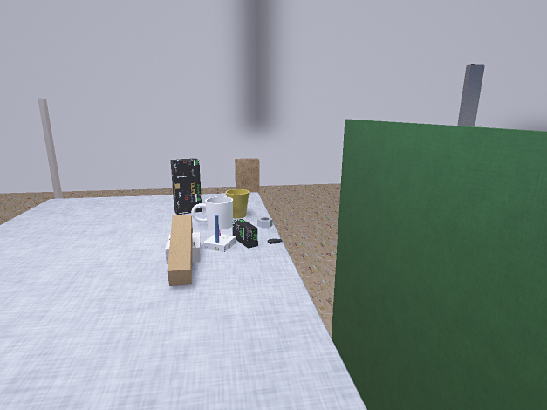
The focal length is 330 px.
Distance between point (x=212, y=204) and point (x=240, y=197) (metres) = 0.115
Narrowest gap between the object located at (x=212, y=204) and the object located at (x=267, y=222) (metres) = 0.070
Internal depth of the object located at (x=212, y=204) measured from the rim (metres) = 0.072
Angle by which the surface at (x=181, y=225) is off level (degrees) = 20
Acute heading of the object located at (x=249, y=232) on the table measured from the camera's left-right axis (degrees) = 57
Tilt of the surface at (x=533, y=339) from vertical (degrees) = 0
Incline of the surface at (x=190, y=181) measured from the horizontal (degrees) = 90
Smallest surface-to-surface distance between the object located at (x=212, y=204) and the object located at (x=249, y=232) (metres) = 0.067
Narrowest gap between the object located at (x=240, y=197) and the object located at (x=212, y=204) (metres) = 0.025
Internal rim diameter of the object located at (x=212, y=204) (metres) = 0.071
